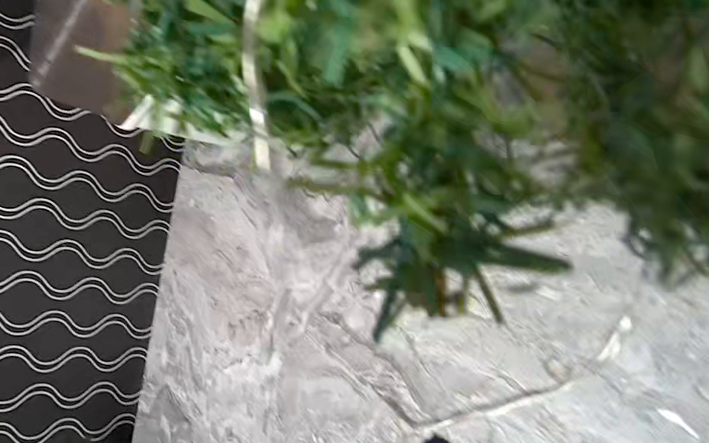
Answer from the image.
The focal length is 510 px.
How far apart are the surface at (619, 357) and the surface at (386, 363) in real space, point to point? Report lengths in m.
0.143 meters
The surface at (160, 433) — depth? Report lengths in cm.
57.0 centimeters
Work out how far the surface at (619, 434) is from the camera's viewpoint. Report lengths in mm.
275 millimeters
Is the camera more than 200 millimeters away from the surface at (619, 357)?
yes
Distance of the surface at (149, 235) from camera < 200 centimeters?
yes
